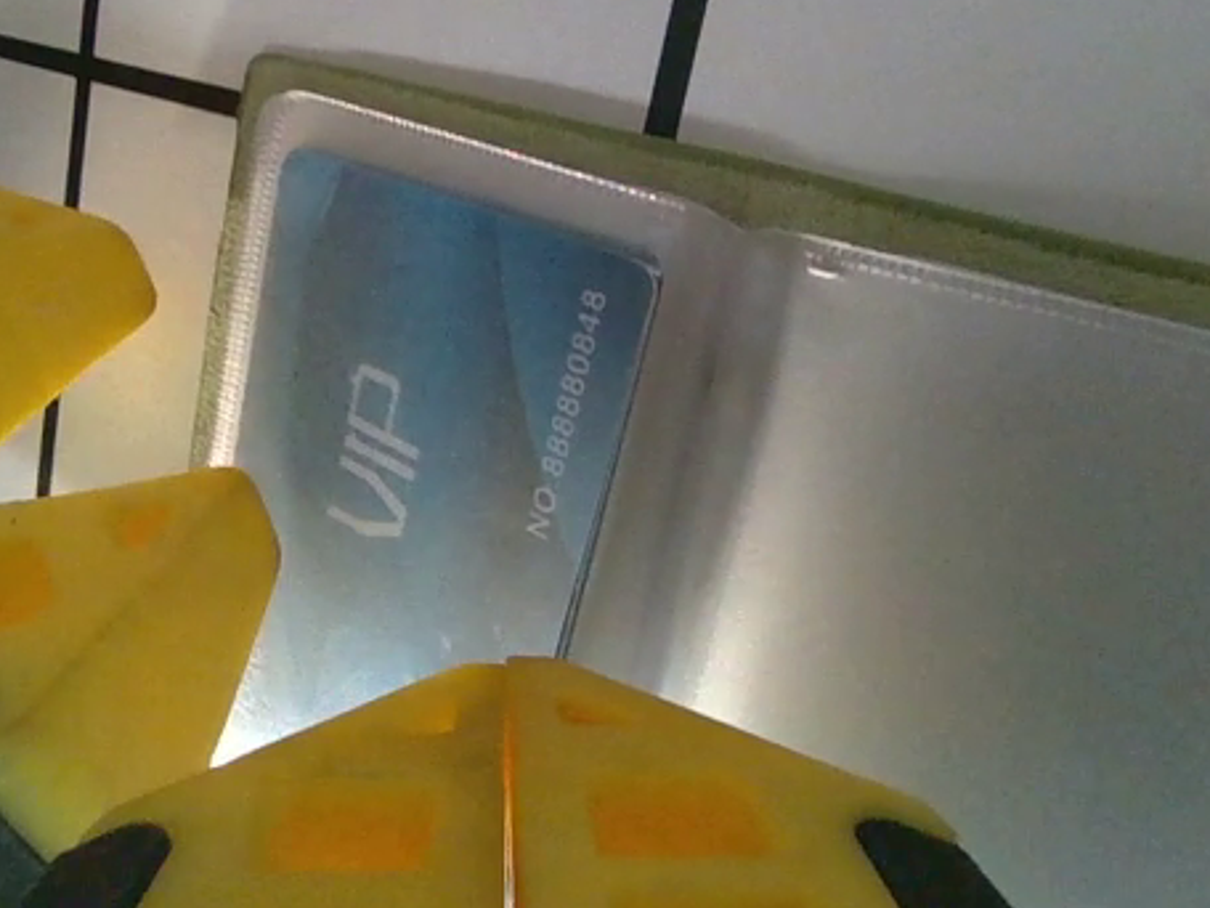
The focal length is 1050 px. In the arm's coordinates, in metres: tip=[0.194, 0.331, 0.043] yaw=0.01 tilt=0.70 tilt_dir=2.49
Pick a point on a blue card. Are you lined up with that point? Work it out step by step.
Blue card: pixel (431, 399)
Spot straight below the gripper: (632, 633)
Gap right in the picture: about -0.024 m
Gap up in the picture: about 0.025 m
Picture right, in the arm's axes = (cos(yaw), sin(yaw)) = (cos(0.01), sin(0.01)) = (1.000, 0.010)
Picture up, in the arm's axes = (-sin(yaw), cos(yaw)) = (-0.010, 1.000)
Move = gap right * picture right + gap up * picture up = -0.024 * (1.000, 0.010) + 0.025 * (-0.010, 1.000) = (-0.024, 0.025) m
New position = tip + move = (0.194, 0.331) + (-0.024, 0.025) = (0.170, 0.356) m
Length of the move = sqrt((-0.024)^2 + 0.025^2) = 0.035 m
Lined up (within 0.02 m)? 0.035 >= 0.02, so no
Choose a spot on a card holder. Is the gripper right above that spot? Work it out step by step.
Card holder: pixel (959, 224)
Spot straight below the gripper: (632, 633)
Gap right in the picture: about 0.031 m
Gap up in the picture: about 0.043 m
Picture right, in the arm's axes = (cos(yaw), sin(yaw)) = (cos(0.01), sin(0.01)) = (1.000, 0.010)
Picture up, in the arm's axes = (-sin(yaw), cos(yaw)) = (-0.010, 1.000)
Move = gap right * picture right + gap up * picture up = 0.031 * (1.000, 0.010) + 0.043 * (-0.010, 1.000) = (0.031, 0.043) m
New position = tip + move = (0.194, 0.331) + (0.031, 0.043) = (0.225, 0.374) m
Length of the move = sqrt(0.031^2 + 0.043^2) = 0.053 m
Lined up (within 0.02 m)? 0.053 >= 0.02, so no
